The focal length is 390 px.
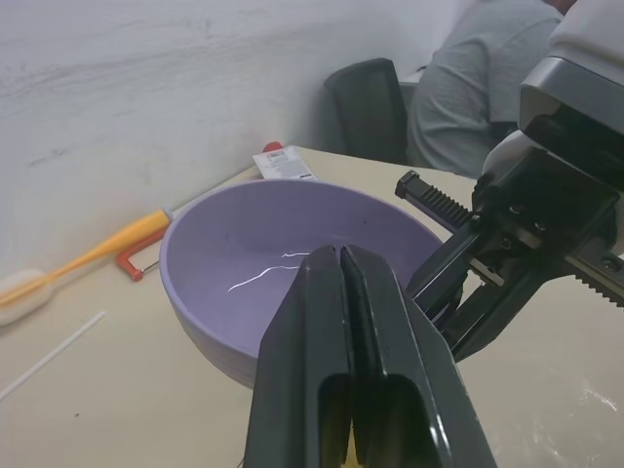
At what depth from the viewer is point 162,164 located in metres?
0.684

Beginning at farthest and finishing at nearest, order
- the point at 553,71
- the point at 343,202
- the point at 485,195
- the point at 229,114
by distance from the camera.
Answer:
1. the point at 229,114
2. the point at 343,202
3. the point at 485,195
4. the point at 553,71

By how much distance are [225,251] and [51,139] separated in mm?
486

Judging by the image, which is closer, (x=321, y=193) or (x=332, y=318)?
(x=332, y=318)

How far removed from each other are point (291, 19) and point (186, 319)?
89.2 centimetres

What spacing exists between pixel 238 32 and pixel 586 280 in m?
0.791

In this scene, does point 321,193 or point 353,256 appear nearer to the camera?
point 353,256

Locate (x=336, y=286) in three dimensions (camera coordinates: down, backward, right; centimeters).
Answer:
(0.9, -7.2, 0.5)

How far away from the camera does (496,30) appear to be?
2.693 feet

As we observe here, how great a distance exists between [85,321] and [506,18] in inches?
38.34

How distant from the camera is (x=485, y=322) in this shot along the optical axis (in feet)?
0.426

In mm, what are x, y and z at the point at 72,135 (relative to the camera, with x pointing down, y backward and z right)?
(-147, -557, -342)

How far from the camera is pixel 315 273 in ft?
0.247

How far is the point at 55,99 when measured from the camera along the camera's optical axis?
530mm

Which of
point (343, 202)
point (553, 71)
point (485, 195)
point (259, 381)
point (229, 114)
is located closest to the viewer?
point (259, 381)

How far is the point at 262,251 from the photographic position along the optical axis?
212 mm

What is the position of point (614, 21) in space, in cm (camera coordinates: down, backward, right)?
(-5.2, -9.2, 7.5)

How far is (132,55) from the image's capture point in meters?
0.601

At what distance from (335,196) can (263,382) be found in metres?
0.161

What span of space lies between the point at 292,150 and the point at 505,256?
72.1cm

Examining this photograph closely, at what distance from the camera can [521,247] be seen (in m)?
0.136

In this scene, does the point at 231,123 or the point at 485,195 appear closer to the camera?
the point at 485,195

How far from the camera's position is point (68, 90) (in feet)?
1.774
